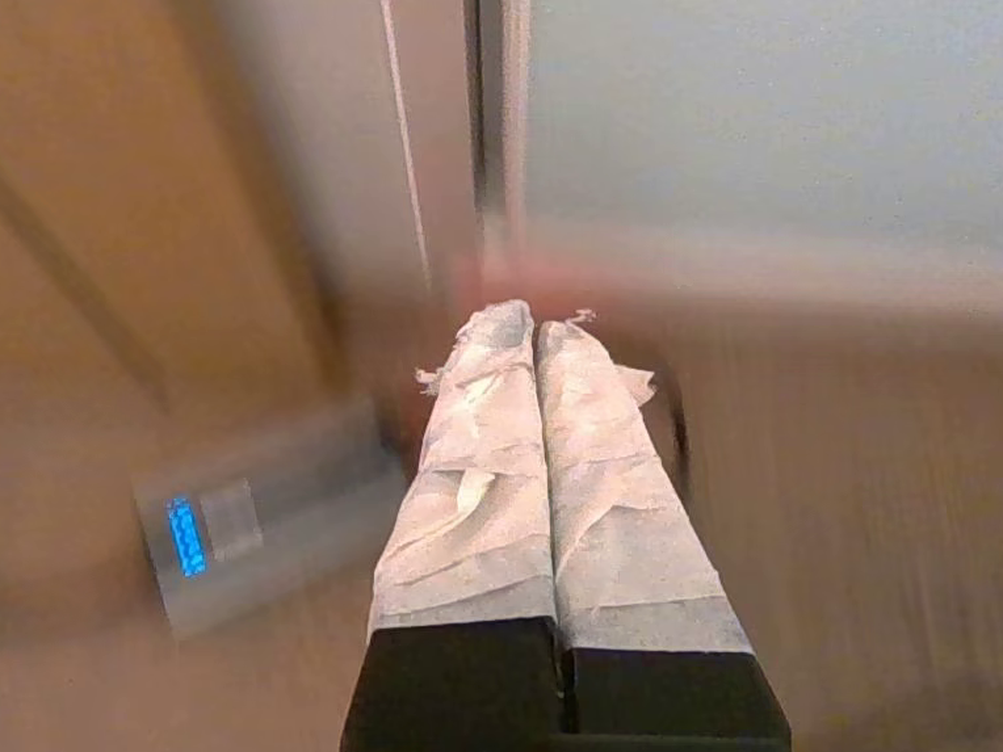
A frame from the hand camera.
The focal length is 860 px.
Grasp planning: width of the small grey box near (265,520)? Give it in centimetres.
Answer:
Around 20.9 centimetres, I'd say.
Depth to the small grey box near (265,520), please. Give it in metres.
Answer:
Roughly 0.681 metres from the viewpoint.
